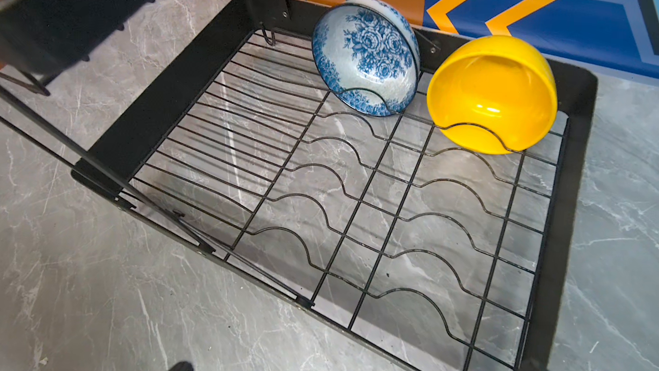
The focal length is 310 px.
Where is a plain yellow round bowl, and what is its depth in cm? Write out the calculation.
Pixel: (492, 87)
Edges: (479, 38), (504, 153)
Span in the image = sqrt((504 - 479)^2 + (153 - 38)^2) = 118 px
Real span: about 10.5 cm
Depth = focal length * real span / span in the image = 310 * 10.5 / 118 = 27.6 cm
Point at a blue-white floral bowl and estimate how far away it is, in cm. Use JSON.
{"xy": [364, 40], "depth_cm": 34.5}
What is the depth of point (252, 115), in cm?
38.7
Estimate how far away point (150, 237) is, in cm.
32.8
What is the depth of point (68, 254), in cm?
32.8
